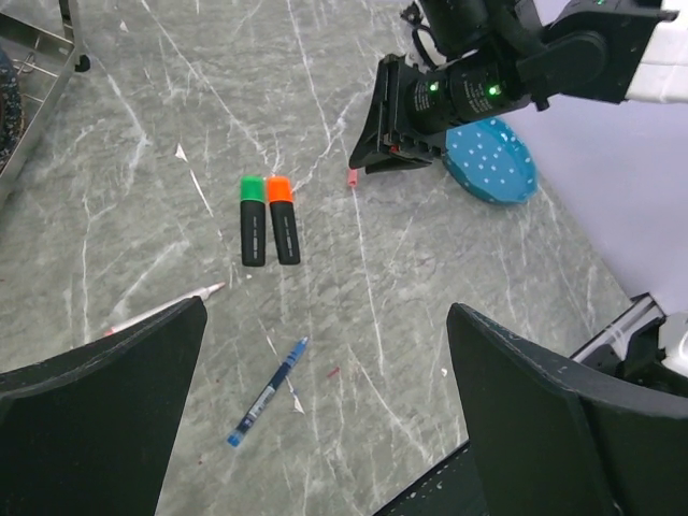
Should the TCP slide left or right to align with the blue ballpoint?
Left.
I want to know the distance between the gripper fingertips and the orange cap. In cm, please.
Roughly 36 centimeters.
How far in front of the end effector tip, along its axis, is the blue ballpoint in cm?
Roughly 6 centimeters.
